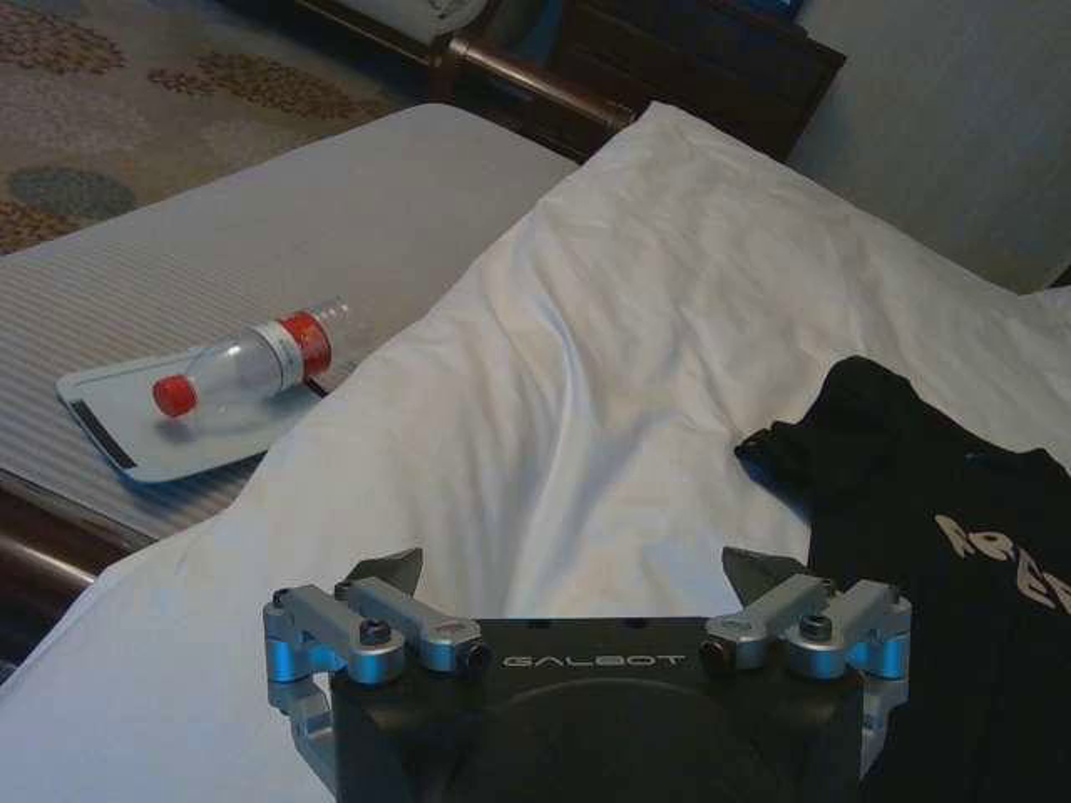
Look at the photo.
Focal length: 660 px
**The red-capped bottle: how wide?
[A] 18.9 inches [B] 9.4 inches [C] 4.7 inches [D] 2.3 inches**
D

**I need the length of the red-capped bottle.
[A] 7.8 inches [B] 15.0 inches**
A

**How far does the tray sit from the red-capped bottle?
[A] 4.6 inches [B] 2.5 inches**
A

